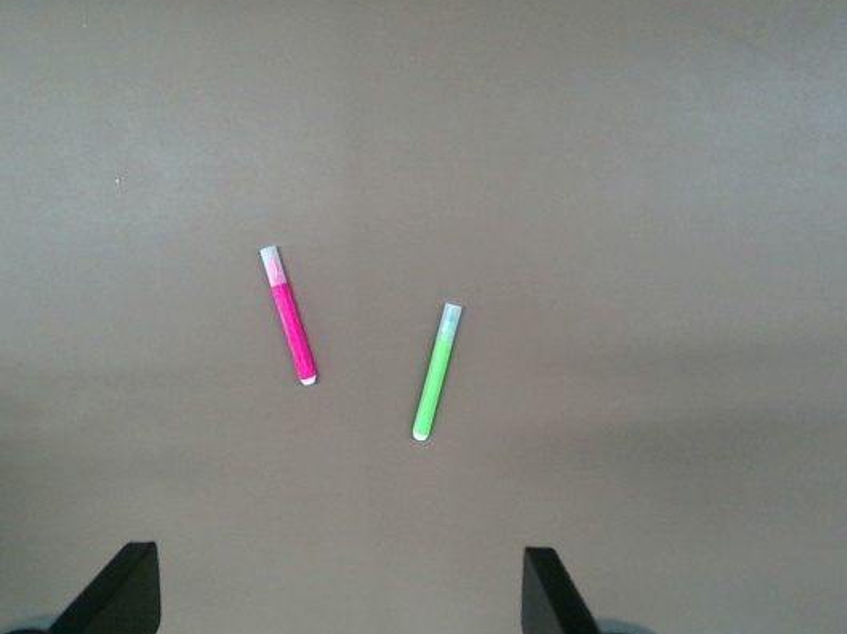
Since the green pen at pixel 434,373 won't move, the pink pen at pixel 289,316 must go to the right in the image to meet it.
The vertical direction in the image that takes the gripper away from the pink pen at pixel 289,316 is down.
